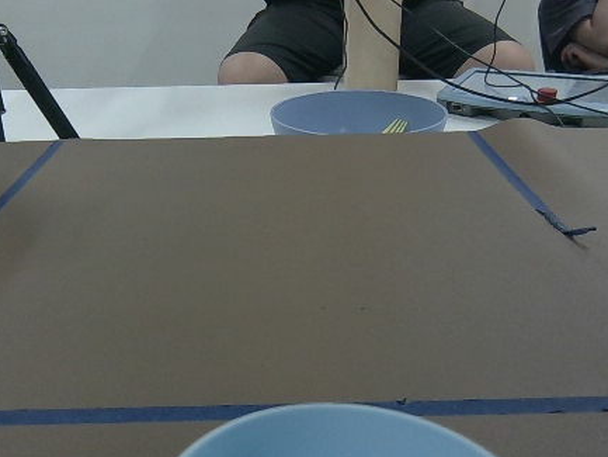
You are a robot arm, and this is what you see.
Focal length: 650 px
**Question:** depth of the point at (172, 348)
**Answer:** 12.8 inches

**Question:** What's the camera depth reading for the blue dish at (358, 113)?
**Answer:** 32.2 inches

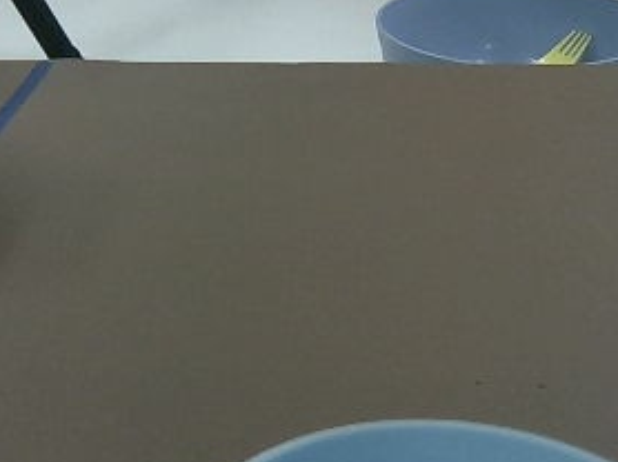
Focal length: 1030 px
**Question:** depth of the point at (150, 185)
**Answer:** 19.4 inches

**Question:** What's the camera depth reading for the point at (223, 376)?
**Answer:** 14.3 inches

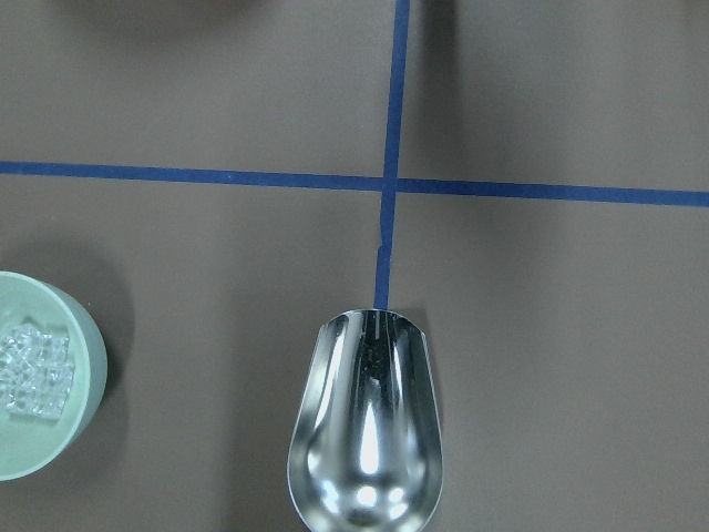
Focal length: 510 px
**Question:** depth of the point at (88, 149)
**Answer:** 15.5 inches

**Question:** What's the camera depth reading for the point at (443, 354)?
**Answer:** 14.0 inches

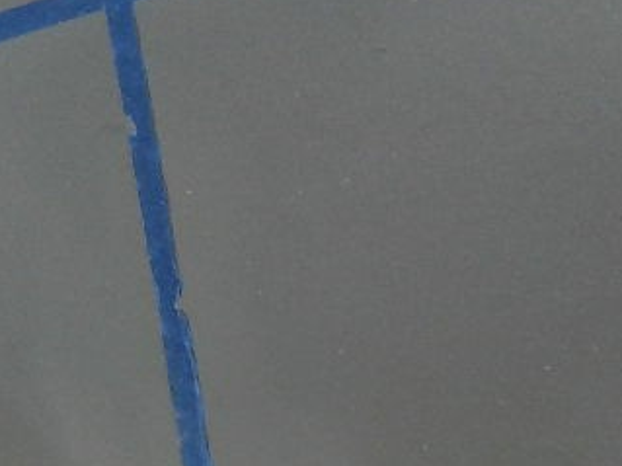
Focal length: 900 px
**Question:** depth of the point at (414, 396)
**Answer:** 10.3 inches

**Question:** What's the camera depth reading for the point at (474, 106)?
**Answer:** 10.3 inches

